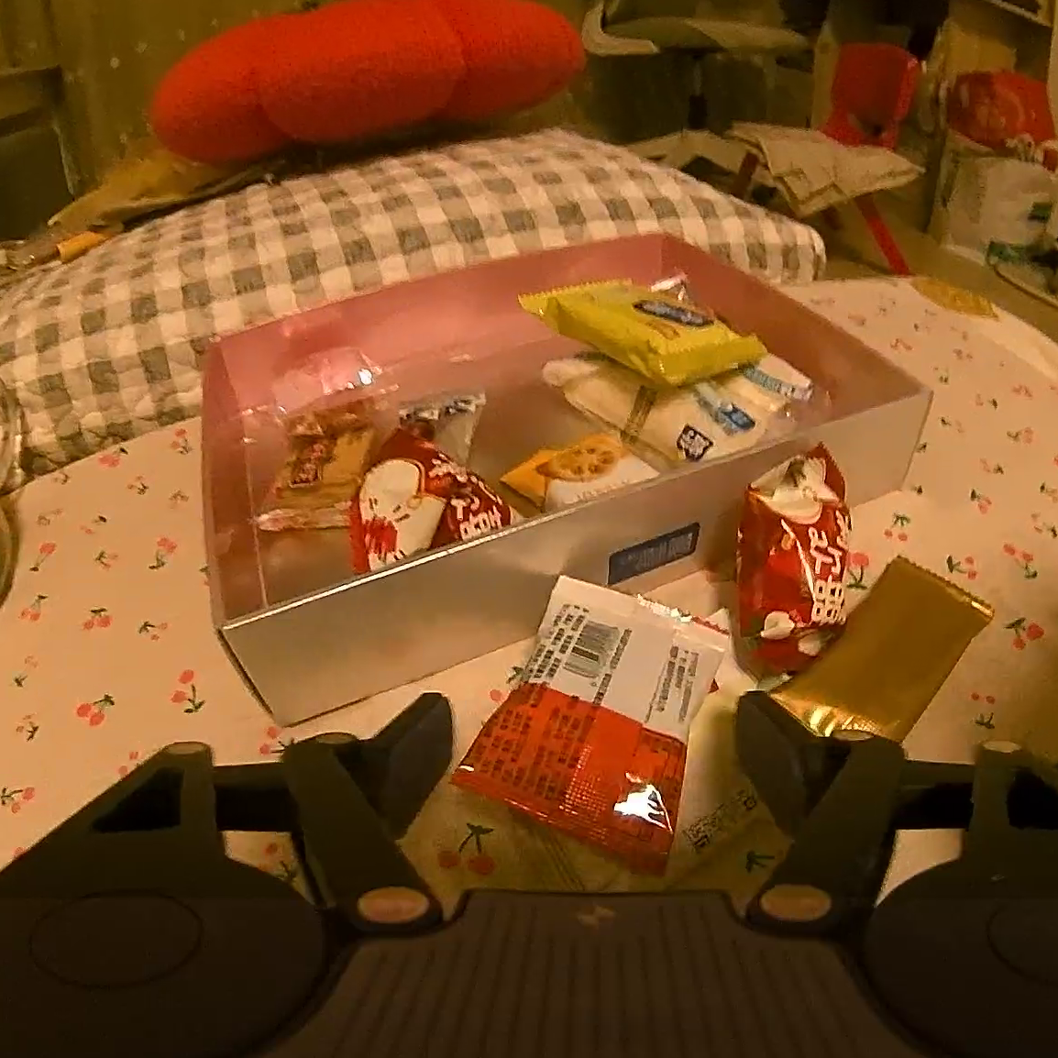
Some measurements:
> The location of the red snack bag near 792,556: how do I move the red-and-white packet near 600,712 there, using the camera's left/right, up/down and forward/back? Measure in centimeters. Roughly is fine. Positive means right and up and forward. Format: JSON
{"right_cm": 5, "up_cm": 4, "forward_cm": 3}
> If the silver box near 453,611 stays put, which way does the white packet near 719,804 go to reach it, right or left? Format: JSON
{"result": "left"}
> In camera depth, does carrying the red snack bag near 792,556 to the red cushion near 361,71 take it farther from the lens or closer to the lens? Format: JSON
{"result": "farther"}
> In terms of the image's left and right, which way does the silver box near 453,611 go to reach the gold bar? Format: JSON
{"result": "right"}
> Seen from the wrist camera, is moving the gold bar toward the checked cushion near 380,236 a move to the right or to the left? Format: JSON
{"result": "left"}
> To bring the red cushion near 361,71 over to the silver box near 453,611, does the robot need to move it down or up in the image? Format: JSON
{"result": "down"}
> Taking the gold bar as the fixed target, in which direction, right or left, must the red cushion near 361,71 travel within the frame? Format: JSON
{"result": "right"}
